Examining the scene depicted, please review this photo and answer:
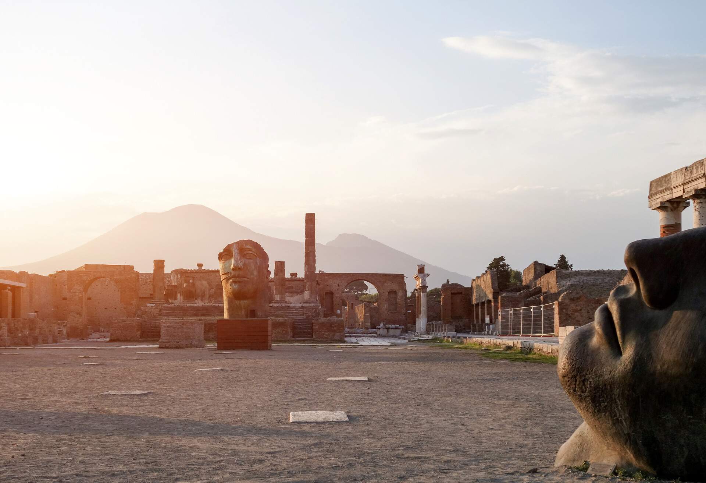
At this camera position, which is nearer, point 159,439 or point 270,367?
point 159,439

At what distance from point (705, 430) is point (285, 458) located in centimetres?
197

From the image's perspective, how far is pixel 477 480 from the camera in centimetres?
298

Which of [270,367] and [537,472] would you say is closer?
[537,472]

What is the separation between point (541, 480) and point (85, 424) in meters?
3.26

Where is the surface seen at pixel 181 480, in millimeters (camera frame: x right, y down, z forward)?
(-747, 1042, 2990)

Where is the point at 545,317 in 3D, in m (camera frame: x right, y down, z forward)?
(6.52, 2.56, 23.25)

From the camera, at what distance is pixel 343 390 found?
718 cm

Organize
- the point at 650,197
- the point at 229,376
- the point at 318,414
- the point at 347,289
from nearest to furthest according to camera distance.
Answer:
the point at 318,414, the point at 229,376, the point at 650,197, the point at 347,289

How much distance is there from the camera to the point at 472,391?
7.17 metres

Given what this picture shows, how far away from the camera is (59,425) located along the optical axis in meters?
4.74

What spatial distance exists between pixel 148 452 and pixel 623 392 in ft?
8.01

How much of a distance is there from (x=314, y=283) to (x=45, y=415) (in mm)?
45464

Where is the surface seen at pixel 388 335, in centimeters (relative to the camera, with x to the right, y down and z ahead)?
(210, 559, 4097)

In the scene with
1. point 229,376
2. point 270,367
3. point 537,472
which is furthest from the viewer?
point 270,367

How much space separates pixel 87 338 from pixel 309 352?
1667 cm

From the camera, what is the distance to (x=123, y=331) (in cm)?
2472

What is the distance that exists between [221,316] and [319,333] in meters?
6.22

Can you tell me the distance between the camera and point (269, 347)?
1752cm

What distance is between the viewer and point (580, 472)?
3.03 metres

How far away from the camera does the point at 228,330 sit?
1761 cm

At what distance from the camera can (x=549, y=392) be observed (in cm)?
708

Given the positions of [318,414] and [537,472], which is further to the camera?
[318,414]
